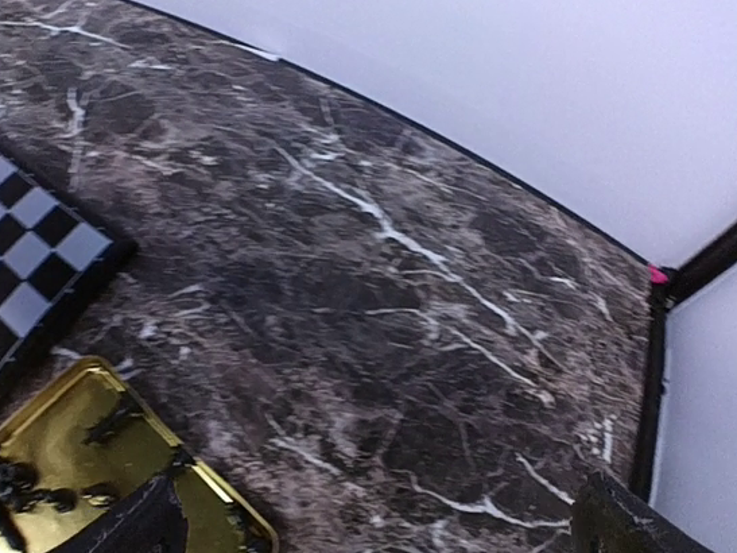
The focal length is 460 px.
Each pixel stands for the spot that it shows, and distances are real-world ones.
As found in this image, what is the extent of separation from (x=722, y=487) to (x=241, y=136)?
535 millimetres

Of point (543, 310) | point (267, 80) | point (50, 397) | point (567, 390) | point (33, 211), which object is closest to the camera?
point (50, 397)

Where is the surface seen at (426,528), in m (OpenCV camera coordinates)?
(0.037, 0.164, 0.270)

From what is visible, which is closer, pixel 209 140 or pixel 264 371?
pixel 264 371

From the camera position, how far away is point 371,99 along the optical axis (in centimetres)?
50.5

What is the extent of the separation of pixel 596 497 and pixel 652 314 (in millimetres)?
437

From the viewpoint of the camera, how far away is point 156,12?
1.620ft

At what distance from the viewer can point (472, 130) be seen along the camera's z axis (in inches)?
19.02

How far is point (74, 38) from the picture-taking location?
0.427 meters

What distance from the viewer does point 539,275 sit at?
40.9cm

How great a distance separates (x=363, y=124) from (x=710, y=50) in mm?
351

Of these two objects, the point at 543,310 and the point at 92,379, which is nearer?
the point at 92,379

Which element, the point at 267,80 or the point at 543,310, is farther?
the point at 267,80

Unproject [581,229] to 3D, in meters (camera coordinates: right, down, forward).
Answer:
(0.230, -0.050, 0.461)

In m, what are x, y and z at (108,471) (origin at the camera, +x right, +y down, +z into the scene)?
(-0.160, 0.119, 0.236)

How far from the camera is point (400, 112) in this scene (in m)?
0.504

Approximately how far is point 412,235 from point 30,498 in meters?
0.351

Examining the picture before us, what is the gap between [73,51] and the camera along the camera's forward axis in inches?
16.36

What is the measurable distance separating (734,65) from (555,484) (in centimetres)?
39.8

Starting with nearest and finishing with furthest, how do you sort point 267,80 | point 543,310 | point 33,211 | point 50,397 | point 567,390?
point 50,397 < point 33,211 < point 567,390 < point 543,310 < point 267,80

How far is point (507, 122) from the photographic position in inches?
18.01

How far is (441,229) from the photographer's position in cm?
40.6
